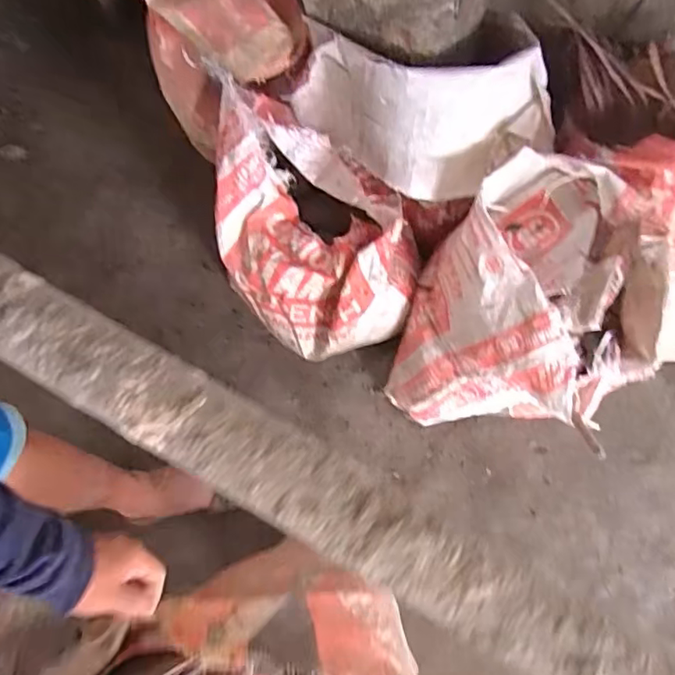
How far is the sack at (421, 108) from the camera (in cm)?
70.8
